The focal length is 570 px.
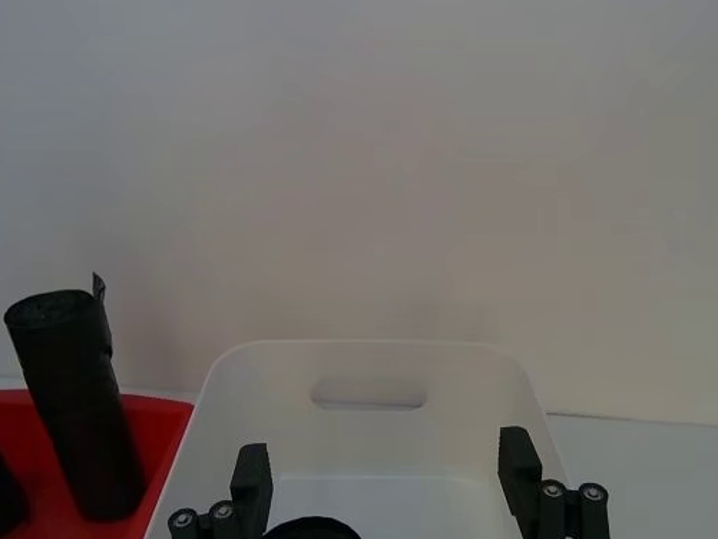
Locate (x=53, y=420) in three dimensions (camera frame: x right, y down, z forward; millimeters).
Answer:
(-179, 89, 331)

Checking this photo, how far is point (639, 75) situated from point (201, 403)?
1.037 feet

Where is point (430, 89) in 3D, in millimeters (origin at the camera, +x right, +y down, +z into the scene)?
(44, -109, 342)

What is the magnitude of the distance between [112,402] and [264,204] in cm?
16.0

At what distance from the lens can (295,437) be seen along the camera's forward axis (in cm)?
39.9

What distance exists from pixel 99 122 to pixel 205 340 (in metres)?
0.185

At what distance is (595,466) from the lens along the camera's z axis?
41.8cm

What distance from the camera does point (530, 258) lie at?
396mm

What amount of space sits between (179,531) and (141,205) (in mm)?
307

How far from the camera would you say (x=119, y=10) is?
0.337 meters

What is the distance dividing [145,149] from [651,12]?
0.319 metres

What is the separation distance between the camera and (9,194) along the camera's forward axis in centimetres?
40.9

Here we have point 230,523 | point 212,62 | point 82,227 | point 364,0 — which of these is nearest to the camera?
point 230,523

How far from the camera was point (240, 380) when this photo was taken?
1.204 ft

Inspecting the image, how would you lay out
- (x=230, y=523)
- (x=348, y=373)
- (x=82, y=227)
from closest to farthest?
(x=230, y=523), (x=348, y=373), (x=82, y=227)

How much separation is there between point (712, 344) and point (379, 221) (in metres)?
0.268

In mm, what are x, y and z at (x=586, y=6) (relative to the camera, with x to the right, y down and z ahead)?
(126, -145, 308)

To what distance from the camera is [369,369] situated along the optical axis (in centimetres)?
37.4

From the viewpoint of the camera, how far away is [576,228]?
14.96 inches

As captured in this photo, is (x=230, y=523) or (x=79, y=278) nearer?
(x=230, y=523)

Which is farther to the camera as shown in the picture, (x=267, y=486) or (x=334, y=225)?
(x=334, y=225)

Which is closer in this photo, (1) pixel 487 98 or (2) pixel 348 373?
(1) pixel 487 98

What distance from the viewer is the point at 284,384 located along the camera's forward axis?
1.246ft
